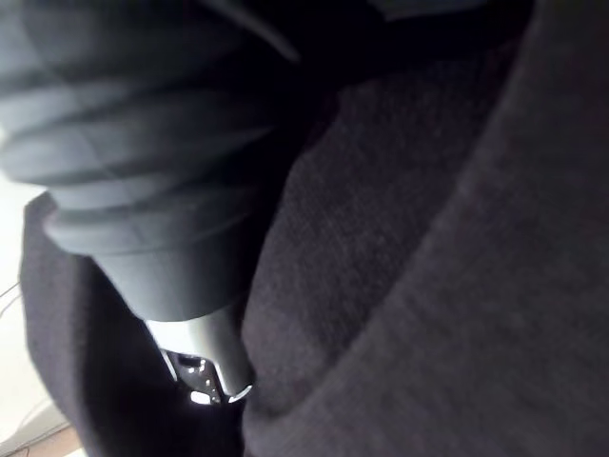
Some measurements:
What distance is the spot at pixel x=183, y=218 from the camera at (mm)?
approx. 66 mm
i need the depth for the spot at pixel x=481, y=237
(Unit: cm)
approx. 4.7 cm
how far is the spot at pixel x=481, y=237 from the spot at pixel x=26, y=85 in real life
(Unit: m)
approx. 0.100 m
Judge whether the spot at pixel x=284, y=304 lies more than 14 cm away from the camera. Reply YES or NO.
NO
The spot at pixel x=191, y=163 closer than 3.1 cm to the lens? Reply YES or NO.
NO
